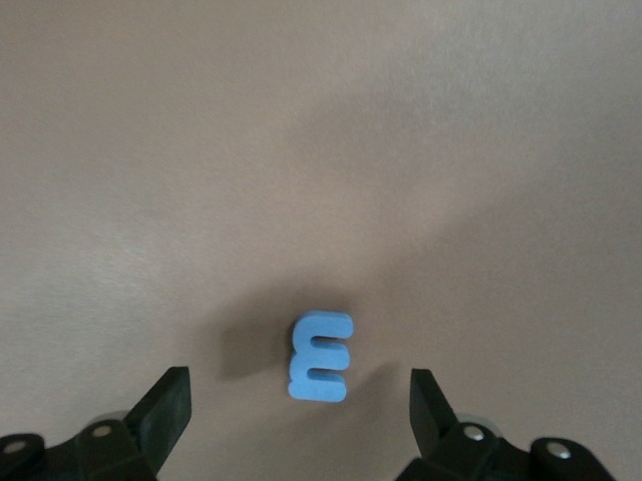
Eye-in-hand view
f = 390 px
Q: what is distance of the surface at (539,321) to the camera
Give it in inches.
A: 6 in
Q: If I'm looking through this camera, how far away is the surface at (335,405), in inches?
A: 7 in
Q: Please report the distance between the lens and the surface at (12,323). Give it in inches.
A: 6 in
Q: At what distance from the camera does the surface at (358,438) appear, in inches?
A: 7 in
Q: How far from the camera would you say the surface at (531,354) is, in inches?
A: 7 in
